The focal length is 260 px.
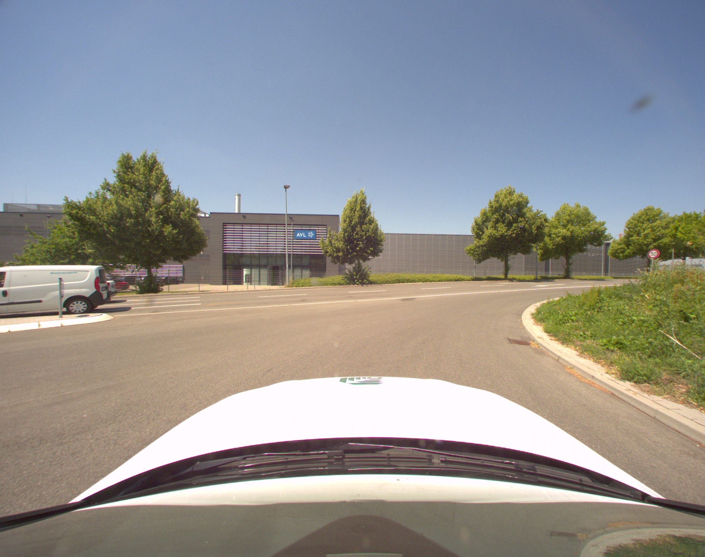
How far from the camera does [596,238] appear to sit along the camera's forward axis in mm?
30992

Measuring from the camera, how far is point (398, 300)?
1418cm

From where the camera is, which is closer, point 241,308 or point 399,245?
point 241,308

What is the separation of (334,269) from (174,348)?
38.0m

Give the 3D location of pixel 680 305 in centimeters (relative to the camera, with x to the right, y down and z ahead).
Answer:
(799, 69, 653)

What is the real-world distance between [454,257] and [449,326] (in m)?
40.3

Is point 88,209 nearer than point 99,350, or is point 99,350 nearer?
point 99,350

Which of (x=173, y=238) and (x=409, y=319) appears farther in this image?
(x=173, y=238)

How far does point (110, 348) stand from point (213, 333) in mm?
1953

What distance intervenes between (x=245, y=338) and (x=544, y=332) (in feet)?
24.4

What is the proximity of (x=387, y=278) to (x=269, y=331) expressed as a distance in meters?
22.8

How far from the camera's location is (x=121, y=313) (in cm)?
1022

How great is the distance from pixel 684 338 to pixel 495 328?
353 centimetres

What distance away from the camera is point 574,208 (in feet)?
106

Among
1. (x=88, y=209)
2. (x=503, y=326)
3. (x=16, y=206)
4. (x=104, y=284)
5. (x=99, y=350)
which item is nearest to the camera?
(x=99, y=350)

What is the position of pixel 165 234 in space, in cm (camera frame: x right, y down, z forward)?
(-1223, -270, 1682)

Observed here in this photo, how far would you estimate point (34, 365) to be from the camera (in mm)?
4472

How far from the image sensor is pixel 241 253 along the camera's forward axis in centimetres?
4345

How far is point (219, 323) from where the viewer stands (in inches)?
323

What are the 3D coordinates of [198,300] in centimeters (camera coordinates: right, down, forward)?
(-862, 129, 1432)

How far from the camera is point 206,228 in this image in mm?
45719

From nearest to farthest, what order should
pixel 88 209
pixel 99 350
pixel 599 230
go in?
pixel 99 350
pixel 88 209
pixel 599 230

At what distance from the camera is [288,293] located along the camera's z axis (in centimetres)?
1785
